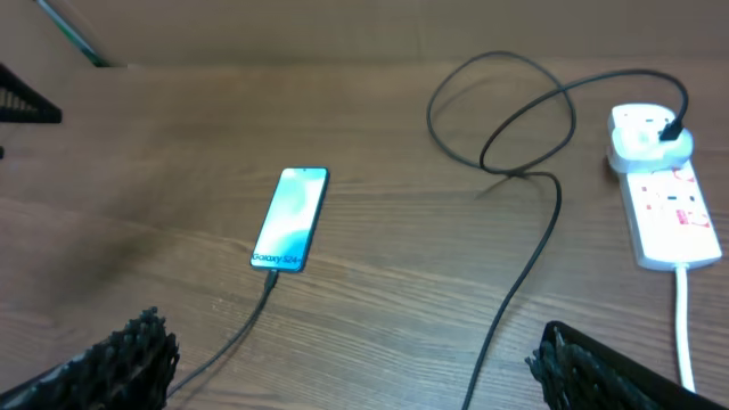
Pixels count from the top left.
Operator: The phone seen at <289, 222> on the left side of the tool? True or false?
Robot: true
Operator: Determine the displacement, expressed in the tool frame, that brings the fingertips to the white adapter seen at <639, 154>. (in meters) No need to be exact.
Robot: right 0.29 meters, then down 0.04 meters, then forward 0.30 meters
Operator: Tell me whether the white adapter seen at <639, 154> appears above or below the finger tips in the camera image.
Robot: above
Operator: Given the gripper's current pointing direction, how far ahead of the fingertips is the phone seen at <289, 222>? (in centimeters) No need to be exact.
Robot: 37 centimeters
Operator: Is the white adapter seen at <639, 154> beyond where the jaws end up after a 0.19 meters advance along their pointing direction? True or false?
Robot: true
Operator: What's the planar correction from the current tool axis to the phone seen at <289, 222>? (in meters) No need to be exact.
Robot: left 0.10 meters, then down 0.16 meters
